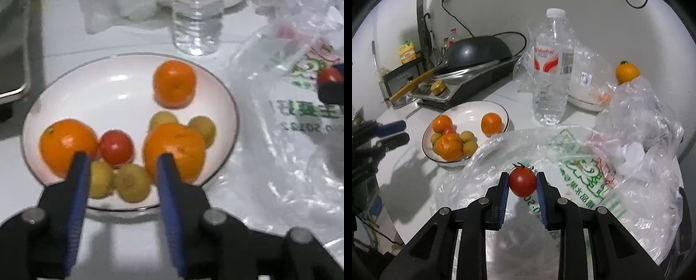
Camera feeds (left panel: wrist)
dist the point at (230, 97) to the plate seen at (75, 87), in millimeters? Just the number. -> 146
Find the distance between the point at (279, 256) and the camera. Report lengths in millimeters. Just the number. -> 77
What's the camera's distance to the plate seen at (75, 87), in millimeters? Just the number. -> 267
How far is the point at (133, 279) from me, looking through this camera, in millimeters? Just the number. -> 171
